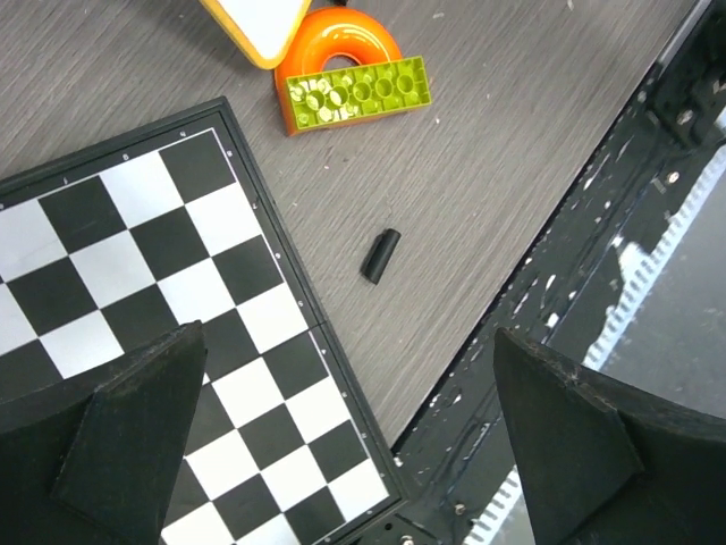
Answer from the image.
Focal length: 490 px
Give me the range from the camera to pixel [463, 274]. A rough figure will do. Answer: 39 cm.
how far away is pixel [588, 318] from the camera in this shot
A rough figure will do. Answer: 43 cm.
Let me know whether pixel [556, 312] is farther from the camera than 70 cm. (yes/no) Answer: No.
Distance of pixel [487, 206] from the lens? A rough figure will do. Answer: 39 cm.
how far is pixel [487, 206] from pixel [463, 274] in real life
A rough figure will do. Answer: 6 cm.
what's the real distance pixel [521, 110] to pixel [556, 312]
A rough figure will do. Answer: 17 cm.
